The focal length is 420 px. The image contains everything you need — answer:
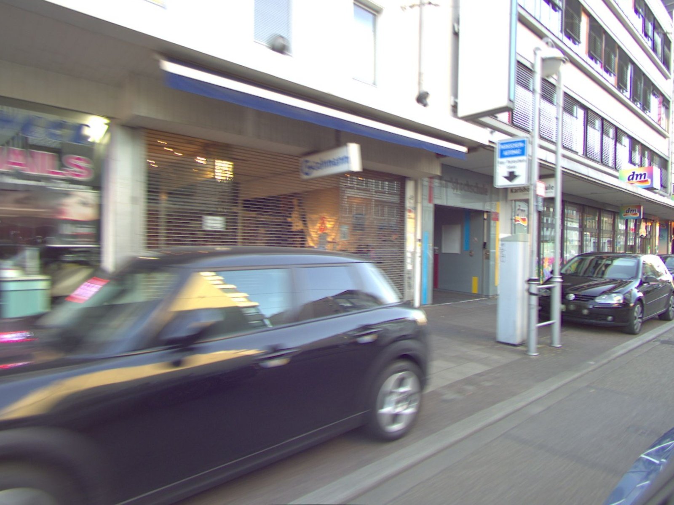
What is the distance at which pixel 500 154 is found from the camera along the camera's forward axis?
6755 millimetres

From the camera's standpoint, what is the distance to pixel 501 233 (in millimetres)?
12584

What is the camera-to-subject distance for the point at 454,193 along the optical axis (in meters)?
10.8

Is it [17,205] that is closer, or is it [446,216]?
[17,205]

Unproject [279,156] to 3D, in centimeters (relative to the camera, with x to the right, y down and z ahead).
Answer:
(-111, -179, 799)

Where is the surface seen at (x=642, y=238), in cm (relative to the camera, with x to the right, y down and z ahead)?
(1599, -71, 2268)

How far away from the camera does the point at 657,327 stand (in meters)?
8.44

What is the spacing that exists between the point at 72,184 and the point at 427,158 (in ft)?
21.7

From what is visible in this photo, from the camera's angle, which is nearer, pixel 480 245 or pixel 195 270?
pixel 195 270

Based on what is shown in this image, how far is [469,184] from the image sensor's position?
11.2 meters

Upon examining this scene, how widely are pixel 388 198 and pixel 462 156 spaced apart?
1962 mm

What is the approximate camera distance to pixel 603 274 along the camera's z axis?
28.2ft

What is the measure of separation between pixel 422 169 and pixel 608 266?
4.47m

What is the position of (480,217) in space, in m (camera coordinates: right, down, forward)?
(4.19, -1.00, 12.46)

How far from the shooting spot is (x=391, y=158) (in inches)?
321

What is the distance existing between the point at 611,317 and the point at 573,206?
10.1 m

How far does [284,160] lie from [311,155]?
1.63m

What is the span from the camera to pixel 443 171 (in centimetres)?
1044

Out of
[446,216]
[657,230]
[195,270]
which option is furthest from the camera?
[657,230]

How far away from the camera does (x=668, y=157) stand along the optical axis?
2657 centimetres

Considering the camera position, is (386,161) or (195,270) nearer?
(195,270)

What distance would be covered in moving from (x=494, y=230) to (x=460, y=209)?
118 centimetres

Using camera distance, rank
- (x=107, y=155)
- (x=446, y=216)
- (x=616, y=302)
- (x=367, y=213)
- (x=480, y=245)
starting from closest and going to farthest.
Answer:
(x=107, y=155) < (x=616, y=302) < (x=367, y=213) < (x=480, y=245) < (x=446, y=216)
